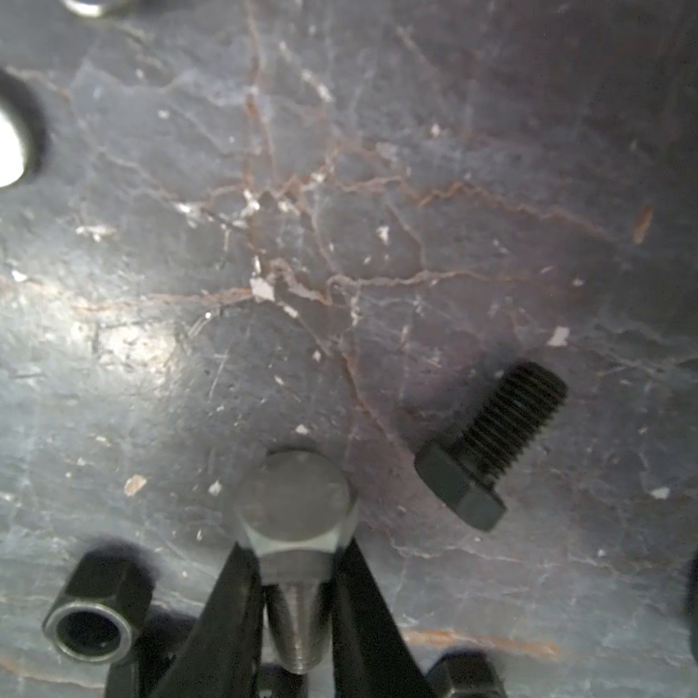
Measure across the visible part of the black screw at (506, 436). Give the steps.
Actual size: about 3.2 cm
Edge pixels: (442, 501), (563, 381)
Size in the image = sqrt((563 - 442)^2 + (501 - 381)^2) = 170 px
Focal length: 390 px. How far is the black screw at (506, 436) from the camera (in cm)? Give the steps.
Depth = focal length * actual size / size in the image = 390 * 3.2 / 170 = 7.3 cm
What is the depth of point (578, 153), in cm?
7.2
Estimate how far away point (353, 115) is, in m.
0.070
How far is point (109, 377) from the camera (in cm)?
8.4
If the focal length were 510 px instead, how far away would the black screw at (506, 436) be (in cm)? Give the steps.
Depth = focal length * actual size / size in the image = 510 * 3.2 / 170 = 9.6 cm
